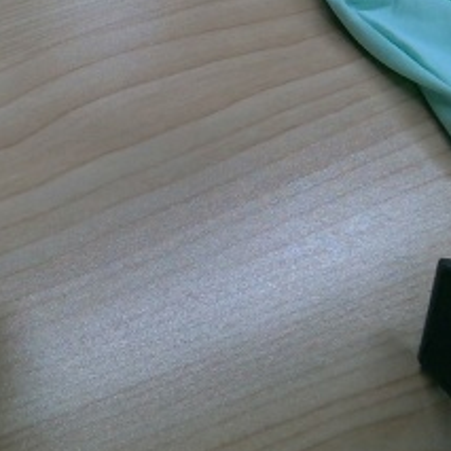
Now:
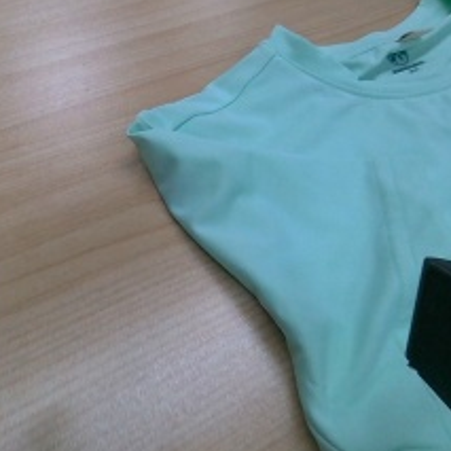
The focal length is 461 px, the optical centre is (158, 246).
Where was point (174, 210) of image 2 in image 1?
out of view
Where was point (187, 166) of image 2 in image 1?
out of view
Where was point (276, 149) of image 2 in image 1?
out of view
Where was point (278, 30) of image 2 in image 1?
out of view
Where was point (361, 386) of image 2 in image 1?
out of view
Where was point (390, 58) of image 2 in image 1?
out of view
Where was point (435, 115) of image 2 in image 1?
out of view
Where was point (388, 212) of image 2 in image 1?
out of view
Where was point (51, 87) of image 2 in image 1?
out of view
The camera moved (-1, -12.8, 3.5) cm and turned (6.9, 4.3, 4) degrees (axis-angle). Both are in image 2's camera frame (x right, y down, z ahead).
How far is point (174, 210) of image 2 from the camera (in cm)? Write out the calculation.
In image 1: out of view, so can't triangulate
Depth: about 17.4 cm
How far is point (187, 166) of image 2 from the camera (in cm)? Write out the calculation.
In image 1: out of view, so can't triangulate
Depth: about 17.5 cm
